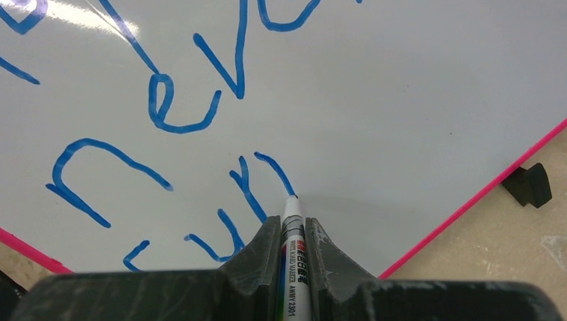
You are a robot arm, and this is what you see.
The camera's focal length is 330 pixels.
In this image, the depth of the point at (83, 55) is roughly 14.4 cm.
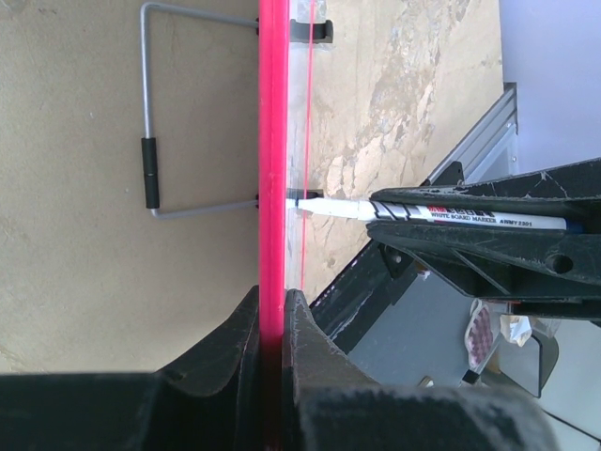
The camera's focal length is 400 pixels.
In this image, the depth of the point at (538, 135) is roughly 70.5 cm.
